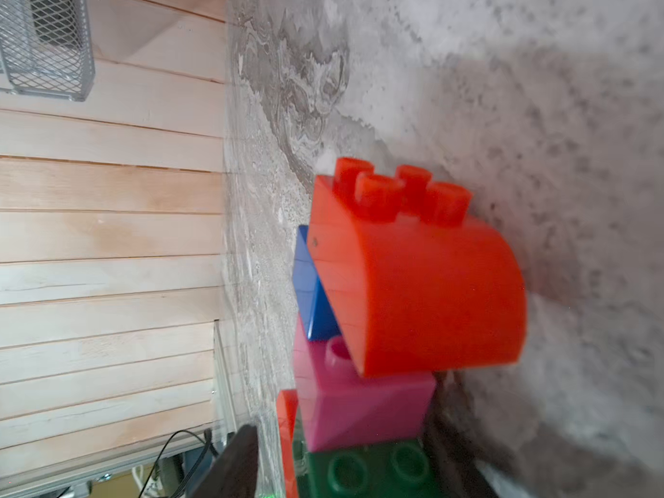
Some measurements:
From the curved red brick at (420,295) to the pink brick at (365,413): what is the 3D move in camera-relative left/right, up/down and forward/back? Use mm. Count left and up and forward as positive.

+9, -27, +16

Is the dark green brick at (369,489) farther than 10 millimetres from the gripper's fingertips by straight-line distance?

Yep.

